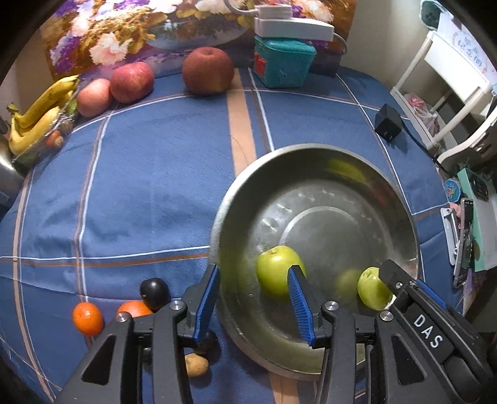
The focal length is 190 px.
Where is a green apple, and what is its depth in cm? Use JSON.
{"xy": [275, 263], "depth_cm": 13.8}
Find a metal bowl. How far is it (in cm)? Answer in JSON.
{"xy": [320, 201], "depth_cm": 20.0}
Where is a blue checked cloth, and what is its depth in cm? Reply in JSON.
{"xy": [121, 209], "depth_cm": 17.3}
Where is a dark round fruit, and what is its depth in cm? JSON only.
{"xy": [154, 291], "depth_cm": 13.8}
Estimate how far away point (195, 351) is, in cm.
13.2
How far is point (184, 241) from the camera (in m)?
0.170
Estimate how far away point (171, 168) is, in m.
0.191
